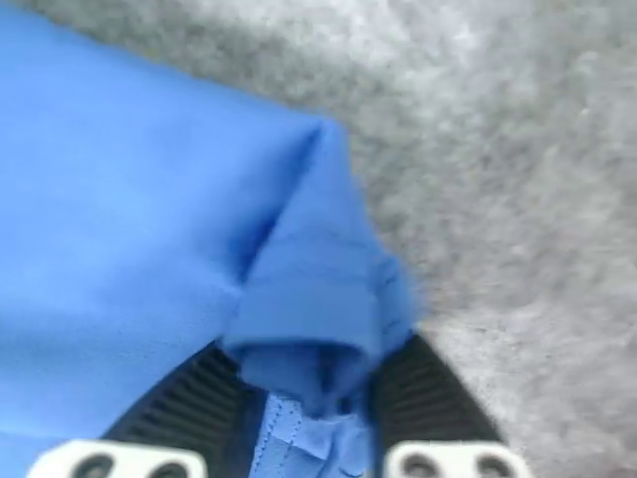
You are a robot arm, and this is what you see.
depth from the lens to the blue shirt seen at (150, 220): 9.6 cm
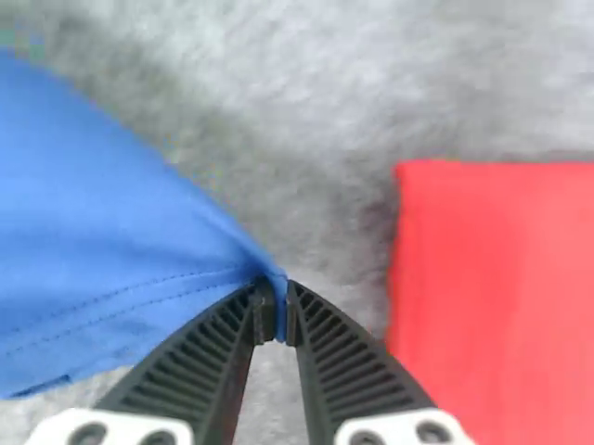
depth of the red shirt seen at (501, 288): 15.9 cm
